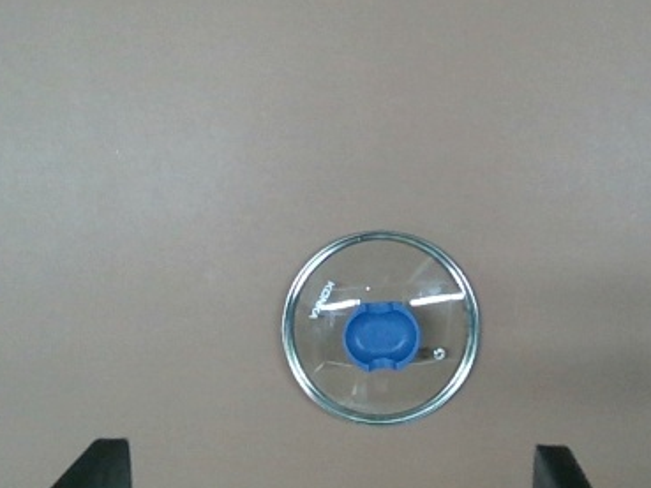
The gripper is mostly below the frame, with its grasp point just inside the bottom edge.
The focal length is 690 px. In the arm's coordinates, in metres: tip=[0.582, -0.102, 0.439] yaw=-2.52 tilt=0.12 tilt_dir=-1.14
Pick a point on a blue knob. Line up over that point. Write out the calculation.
Blue knob: pixel (380, 333)
Where the gripper would land: (354, 317)
Error right in the image ≈ 0.021 m
Error up in the image ≈ -0.014 m
Image right, in the arm's axes = (cos(yaw), sin(yaw)) = (cos(-2.52), sin(-2.52)) = (-0.813, -0.582)
Image up, in the arm's axes = (-sin(yaw), cos(yaw)) = (0.582, -0.813)
Move = error right · image right + error up · image up = 0.021 · (-0.813, -0.582) + (-0.014) · (0.582, -0.813) = (-0.025, -0.001) m
New position = tip + move = (0.582, -0.102) + (-0.025, -0.001) = (0.557, -0.103) m
Distance to move = √((-0.025)² + (-0.001)²) = 0.025 m
Lined up already (within 0.02 m)? 0.025 ≥ 0.02, so no
